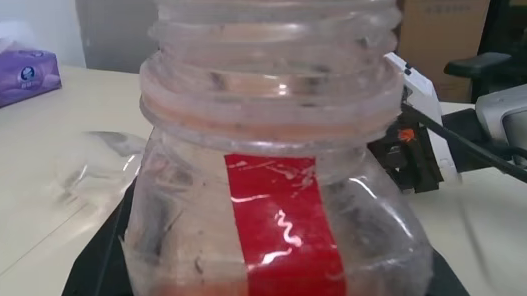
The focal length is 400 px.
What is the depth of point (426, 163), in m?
0.289
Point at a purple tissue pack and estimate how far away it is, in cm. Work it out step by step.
Pixel: (21, 73)
Edge pixels: (10, 51), (25, 99)
Apparent size = √((25 − 10)² + (99 − 51)²) = 50 px
Real size ≈ 8.2 cm
Distance = focal length × real size ÷ apparent size = 400 × 8.2 ÷ 50 = 65.6 cm
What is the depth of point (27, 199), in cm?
37.5
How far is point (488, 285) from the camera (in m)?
0.251
